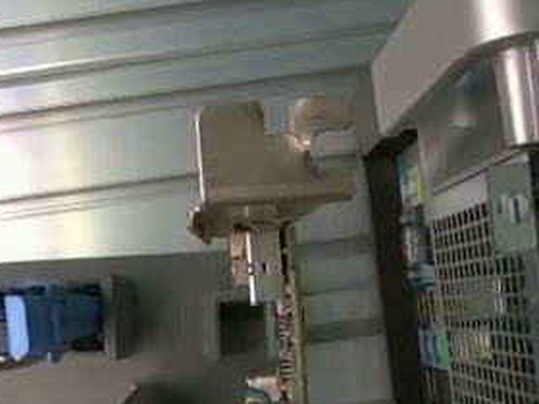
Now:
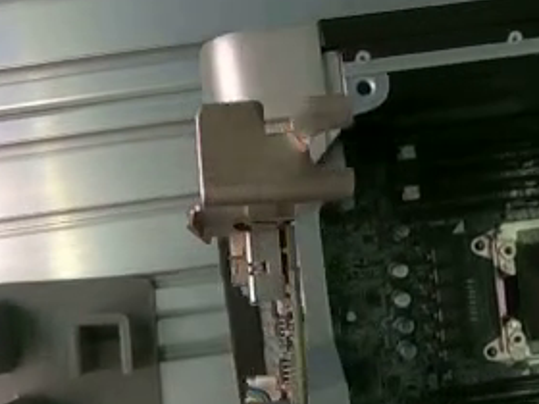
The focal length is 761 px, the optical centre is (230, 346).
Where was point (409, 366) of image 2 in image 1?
out of view
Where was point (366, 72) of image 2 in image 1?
out of view
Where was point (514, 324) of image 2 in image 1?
out of view
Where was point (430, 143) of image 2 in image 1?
out of view
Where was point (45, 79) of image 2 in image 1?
[165, 24]
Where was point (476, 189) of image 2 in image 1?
out of view
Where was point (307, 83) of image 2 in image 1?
out of view
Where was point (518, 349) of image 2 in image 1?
out of view
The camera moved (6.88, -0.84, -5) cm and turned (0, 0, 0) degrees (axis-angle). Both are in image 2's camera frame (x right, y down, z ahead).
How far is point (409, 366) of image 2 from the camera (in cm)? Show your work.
In image 1: out of view, so can't triangulate
Depth by eye ≈ 39.7 cm
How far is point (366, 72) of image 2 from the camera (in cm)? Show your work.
In image 1: out of view, so can't triangulate
Depth by eye ≈ 24.2 cm
